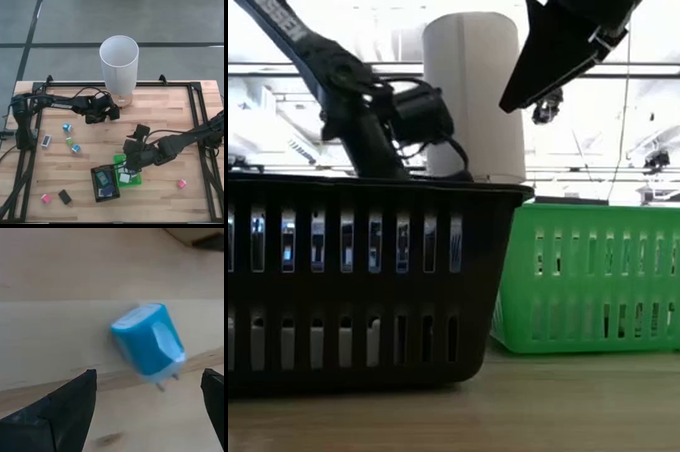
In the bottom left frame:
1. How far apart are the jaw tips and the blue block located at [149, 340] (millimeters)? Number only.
25
